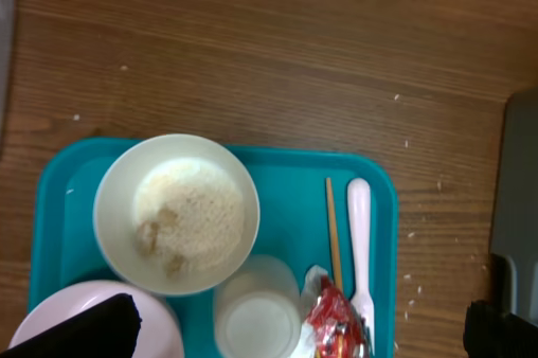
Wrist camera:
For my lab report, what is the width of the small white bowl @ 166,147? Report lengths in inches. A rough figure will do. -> 5 in.
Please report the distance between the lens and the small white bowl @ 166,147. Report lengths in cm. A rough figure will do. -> 27 cm.
